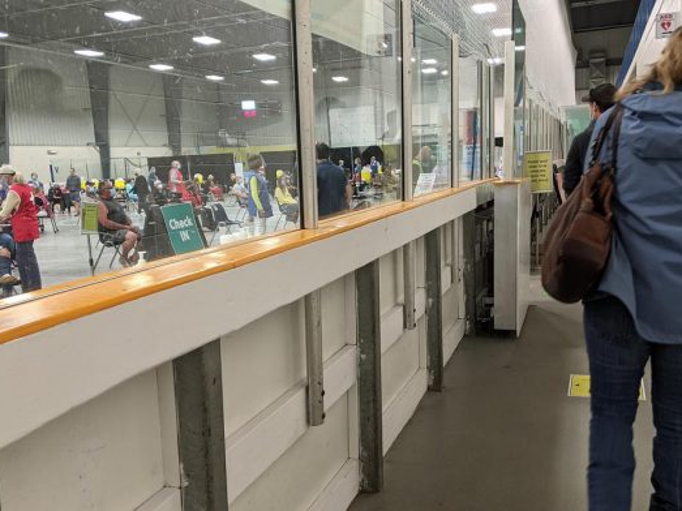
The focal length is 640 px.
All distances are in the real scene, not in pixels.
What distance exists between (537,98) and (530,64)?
3.53 ft

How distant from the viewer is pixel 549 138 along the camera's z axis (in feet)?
30.6

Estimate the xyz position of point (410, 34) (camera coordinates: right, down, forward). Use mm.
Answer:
(296, -945, 2738)

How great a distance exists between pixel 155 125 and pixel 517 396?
2.47m

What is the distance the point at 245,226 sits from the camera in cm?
169

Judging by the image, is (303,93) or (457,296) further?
(457,296)

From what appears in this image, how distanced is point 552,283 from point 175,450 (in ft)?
3.33

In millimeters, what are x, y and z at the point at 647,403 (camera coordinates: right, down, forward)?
(1507, 728, 3124)

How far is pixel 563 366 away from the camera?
376 cm

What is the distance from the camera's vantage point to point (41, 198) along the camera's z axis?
148cm

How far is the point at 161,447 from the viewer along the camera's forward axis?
1.37 meters

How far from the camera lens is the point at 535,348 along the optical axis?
413cm

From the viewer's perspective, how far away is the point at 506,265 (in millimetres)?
4303

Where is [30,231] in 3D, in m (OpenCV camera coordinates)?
(-0.59, -0.05, 1.24)

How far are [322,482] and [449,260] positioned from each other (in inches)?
85.1

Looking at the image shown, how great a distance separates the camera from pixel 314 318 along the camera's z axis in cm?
190

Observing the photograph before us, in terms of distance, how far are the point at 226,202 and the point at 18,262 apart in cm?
54

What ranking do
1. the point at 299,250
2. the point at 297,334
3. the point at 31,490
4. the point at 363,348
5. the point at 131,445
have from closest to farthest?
1. the point at 31,490
2. the point at 131,445
3. the point at 299,250
4. the point at 297,334
5. the point at 363,348

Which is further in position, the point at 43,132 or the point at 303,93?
the point at 303,93

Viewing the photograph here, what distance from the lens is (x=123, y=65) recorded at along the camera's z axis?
1.46 m

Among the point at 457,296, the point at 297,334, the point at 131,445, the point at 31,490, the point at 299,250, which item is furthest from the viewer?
the point at 457,296

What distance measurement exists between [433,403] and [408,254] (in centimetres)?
86
